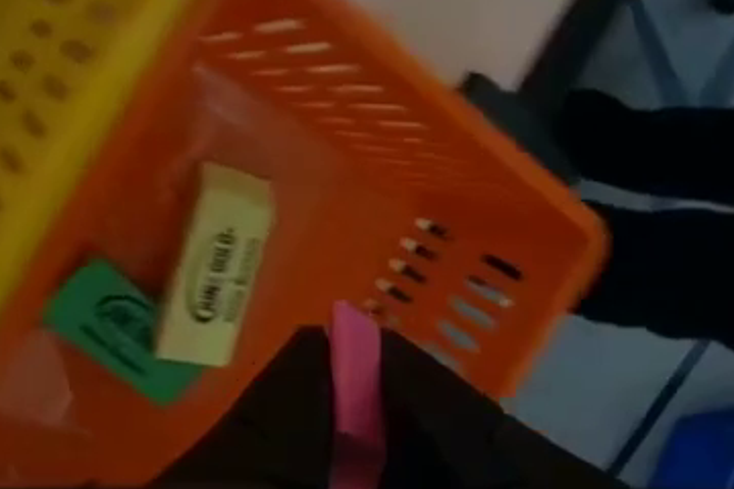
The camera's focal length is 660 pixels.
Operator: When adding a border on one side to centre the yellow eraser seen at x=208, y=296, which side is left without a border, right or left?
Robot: right
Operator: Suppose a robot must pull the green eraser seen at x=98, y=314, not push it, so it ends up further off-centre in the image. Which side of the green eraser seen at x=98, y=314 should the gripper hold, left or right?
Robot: left
